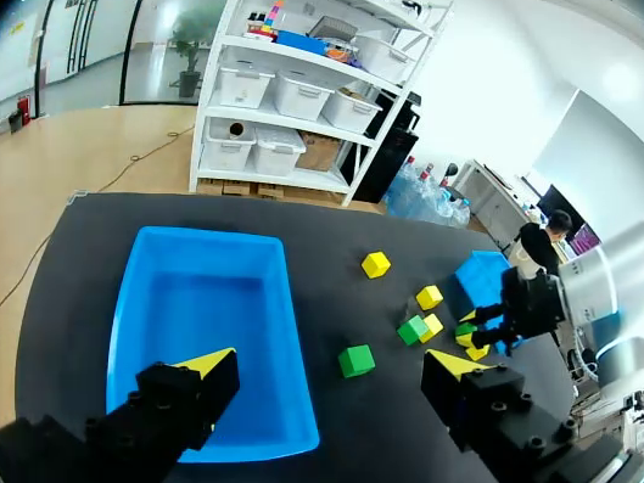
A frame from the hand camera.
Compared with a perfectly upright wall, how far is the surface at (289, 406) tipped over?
3°.

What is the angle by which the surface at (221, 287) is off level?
2°.

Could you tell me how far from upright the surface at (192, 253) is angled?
1°.

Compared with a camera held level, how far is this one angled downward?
39°.

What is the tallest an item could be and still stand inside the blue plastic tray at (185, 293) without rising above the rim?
6.8 cm.

